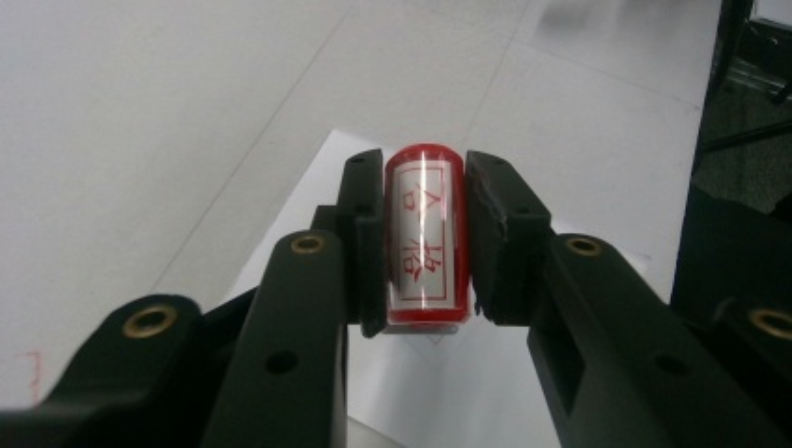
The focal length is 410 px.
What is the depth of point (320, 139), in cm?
19.7
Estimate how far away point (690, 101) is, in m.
0.217
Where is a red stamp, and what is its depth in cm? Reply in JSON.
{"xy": [426, 232], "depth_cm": 10.2}
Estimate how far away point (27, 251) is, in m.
0.171
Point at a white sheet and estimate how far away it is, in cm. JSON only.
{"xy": [449, 392], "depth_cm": 15.4}
